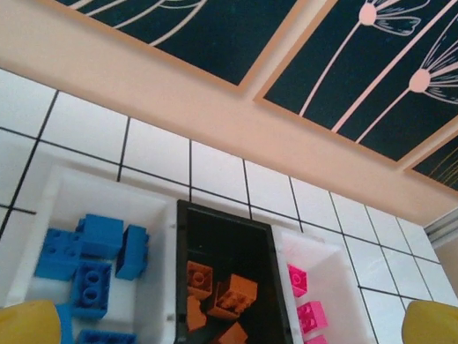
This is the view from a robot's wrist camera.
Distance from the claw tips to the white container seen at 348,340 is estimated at 37.1 cm.
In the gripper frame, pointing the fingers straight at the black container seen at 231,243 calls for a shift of 0.5 cm right and 16.9 cm down.
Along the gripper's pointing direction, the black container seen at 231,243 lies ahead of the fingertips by 27.6 cm.
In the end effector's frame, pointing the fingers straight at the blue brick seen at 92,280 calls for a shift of 12.8 cm left and 15.0 cm down.
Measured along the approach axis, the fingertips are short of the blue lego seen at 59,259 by 17.3 cm.
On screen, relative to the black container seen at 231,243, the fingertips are lower.
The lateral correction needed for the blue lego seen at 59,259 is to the left.
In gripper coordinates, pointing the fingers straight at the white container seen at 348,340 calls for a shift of 14.2 cm right and 26.5 cm down.
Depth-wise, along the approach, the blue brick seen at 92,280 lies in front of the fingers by 18.6 cm.
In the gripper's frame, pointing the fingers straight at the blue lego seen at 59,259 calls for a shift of 14.6 cm left and 11.5 cm down.
